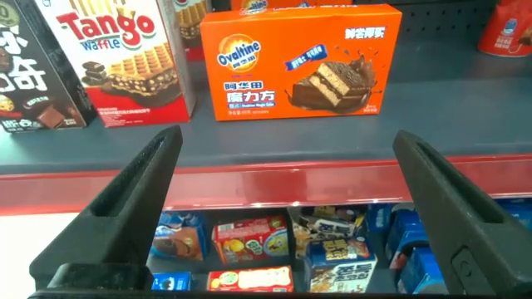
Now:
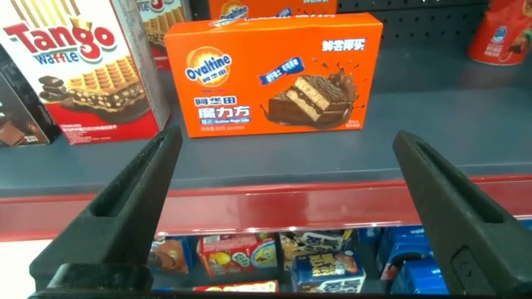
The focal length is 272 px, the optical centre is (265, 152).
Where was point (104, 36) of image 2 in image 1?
[145, 24]
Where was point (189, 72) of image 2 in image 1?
[221, 58]
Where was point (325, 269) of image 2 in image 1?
[338, 253]
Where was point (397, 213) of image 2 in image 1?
hidden
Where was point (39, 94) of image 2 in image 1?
[81, 79]
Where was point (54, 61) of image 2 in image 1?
[98, 48]
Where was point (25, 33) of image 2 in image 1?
[75, 21]
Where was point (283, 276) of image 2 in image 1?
[295, 263]
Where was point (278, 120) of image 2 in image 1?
[300, 104]
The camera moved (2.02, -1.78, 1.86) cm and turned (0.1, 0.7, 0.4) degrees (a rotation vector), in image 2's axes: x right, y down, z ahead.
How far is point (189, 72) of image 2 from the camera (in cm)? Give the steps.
Match in image 1: (221, 58)
Lens distortion: small
Corrected for the turn = (221, 58) rotated by (-0.1, -0.7, -0.4) degrees = (217, 59)
Disparity in x = 217 - 189 = 28 px
Pixels from centre = 217 - 265 = -48 px
Depth = (focal length * move right - pixels from centre * move ahead) / disparity = (272 * 2.02 - (-48) * 1.86) / 28 = (549.44 - (-89.28)) / 28 = 638.72 / 28 = 22.8 cm
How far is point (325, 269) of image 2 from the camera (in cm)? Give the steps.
Match in image 1: (338, 253)
Lens distortion: small
Corrected for the turn = (338, 253) rotated by (-0.1, -0.7, -0.4) degrees = (335, 253)
Disparity in y = 253 - 269 = -16 px
Pixels from centre = 253 - 152 = 101 px
Depth = (focal length * move down - pixels from centre * move ahead) / disparity = (272 * (-1.78) - 101 * 1.86) / (-16) = (-484.16 - 187.86) / (-16) = -672.02 / (-16) = 42.0 cm
